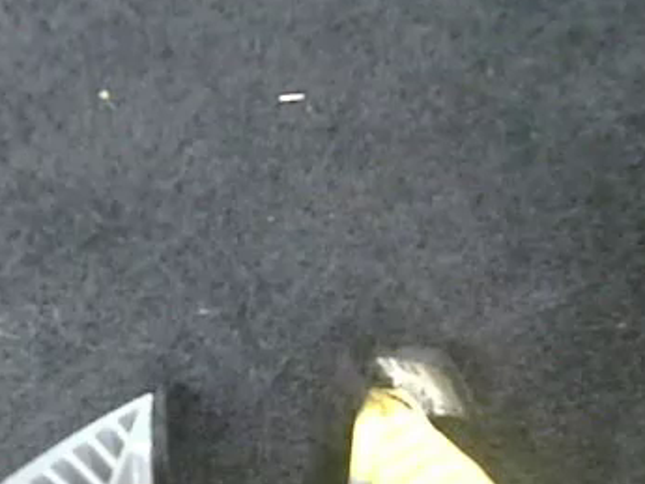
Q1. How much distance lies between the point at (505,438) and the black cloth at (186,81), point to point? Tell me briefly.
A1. Looks like 6.7 cm.

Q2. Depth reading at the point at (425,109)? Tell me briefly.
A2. 11.6 cm from the camera.

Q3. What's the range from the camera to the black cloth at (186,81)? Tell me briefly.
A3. The depth is 11.0 cm.

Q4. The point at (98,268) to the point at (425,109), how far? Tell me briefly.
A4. Just about 4.8 cm.

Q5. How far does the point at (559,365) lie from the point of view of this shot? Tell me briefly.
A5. Maybe 12.5 cm.

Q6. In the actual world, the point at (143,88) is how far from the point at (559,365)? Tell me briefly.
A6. Best guess: 6.9 cm.

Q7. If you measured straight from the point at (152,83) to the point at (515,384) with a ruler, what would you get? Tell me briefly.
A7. approx 6.5 cm

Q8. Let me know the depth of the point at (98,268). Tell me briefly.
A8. The depth is 11.2 cm.

